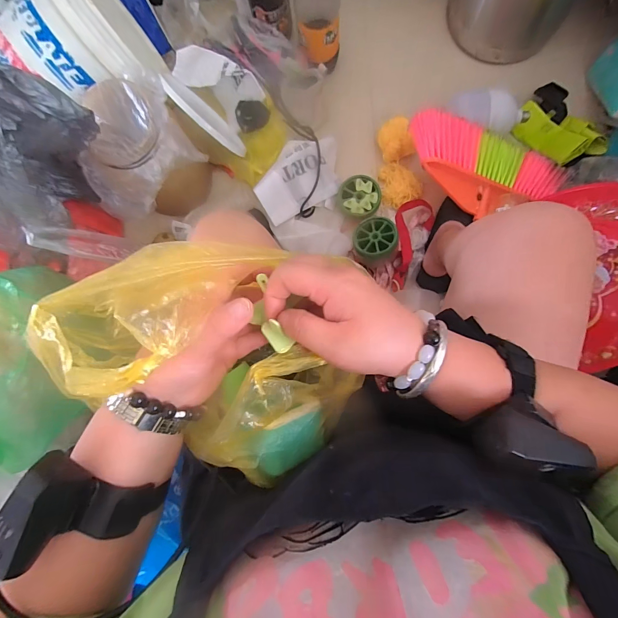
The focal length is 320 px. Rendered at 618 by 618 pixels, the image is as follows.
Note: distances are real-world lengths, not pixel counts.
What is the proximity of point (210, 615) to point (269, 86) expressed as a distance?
0.96 m

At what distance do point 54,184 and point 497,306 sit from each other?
0.90m

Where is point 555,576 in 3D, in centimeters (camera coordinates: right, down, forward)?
(11.0, 11.9, 13.7)

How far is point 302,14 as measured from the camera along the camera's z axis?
2.321 ft

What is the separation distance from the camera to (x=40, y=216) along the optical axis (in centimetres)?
56.6

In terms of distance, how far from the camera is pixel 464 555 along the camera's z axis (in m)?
0.16

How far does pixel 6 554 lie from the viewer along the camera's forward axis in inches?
7.43

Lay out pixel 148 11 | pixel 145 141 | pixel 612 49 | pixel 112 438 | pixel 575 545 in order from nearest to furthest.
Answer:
pixel 575 545 < pixel 112 438 < pixel 145 141 < pixel 612 49 < pixel 148 11

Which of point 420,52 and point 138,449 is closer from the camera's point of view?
point 138,449

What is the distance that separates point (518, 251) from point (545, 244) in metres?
0.03

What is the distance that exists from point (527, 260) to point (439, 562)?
1.047 feet

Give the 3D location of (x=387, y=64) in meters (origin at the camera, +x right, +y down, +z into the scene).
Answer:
(0.197, -0.610, 0.820)

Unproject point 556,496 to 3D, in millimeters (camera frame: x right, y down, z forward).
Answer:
(146, 111, 184)

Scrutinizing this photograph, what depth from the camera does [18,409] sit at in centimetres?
45.8

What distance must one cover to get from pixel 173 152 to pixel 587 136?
891mm

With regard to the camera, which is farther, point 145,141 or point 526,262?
point 145,141

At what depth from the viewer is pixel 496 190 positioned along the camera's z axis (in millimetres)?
718

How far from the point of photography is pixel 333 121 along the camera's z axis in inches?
34.11

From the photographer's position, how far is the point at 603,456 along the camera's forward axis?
0.21 meters

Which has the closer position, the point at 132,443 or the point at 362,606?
the point at 362,606

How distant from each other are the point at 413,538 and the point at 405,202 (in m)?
0.75

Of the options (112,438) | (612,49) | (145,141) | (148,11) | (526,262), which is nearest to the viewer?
(112,438)

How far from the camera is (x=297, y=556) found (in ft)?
0.57
